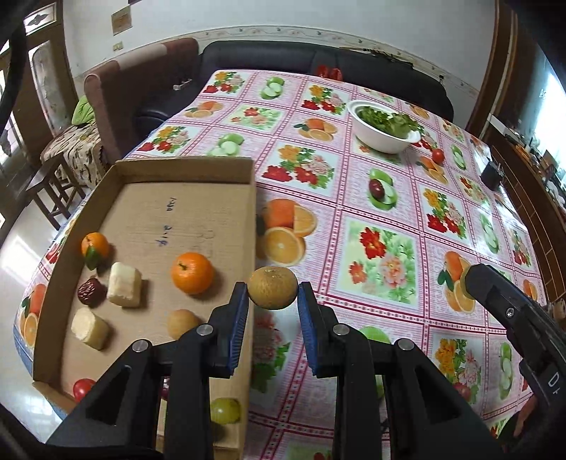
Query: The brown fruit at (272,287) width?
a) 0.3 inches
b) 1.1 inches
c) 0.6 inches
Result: b) 1.1 inches
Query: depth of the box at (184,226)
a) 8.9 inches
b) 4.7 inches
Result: a) 8.9 inches
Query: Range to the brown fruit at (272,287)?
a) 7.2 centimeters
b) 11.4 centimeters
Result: b) 11.4 centimeters
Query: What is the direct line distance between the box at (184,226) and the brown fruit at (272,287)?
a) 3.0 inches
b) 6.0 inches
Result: b) 6.0 inches
